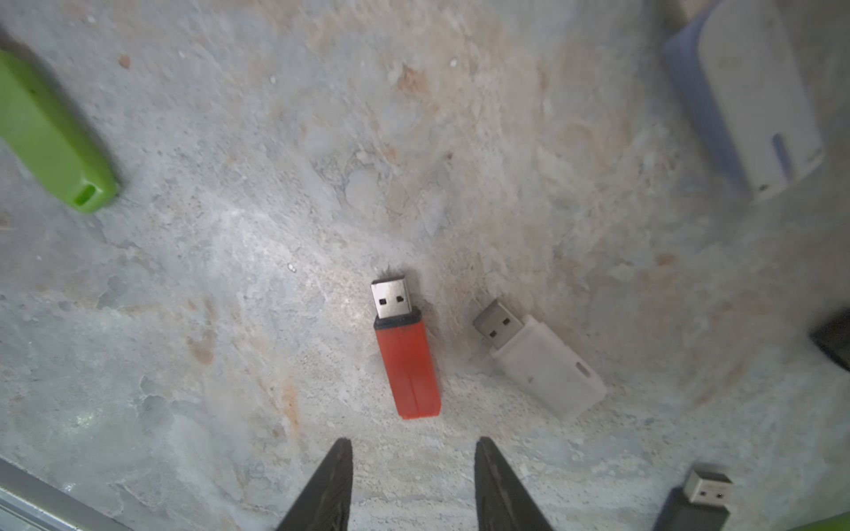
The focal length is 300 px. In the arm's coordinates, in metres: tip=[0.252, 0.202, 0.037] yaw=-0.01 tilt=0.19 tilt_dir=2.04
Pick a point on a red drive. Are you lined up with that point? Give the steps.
Red drive: at (407, 362)
Spot straight below the gripper: (419, 403)
Offset right in the image ≈ -0.005 m
Offset up in the image ≈ 0.017 m
Image right, in the arm's axes = (cos(yaw), sin(yaw)) = (cos(-0.01), sin(-0.01)) = (1.000, -0.010)
Image up, in the arm's axes = (-sin(yaw), cos(yaw)) = (0.010, 1.000)
Move = offset right · image right + offset up · image up = -0.005 · (1.000, -0.010) + 0.017 · (0.010, 1.000) = (-0.005, 0.017) m
Goal = tip + move = (0.252, 0.202) + (-0.005, 0.017) = (0.247, 0.219) m
Distance to move = √((-0.005)² + 0.017²) = 0.018 m
Lined up (within 0.02 m)? 0.018 < 0.02, so yes
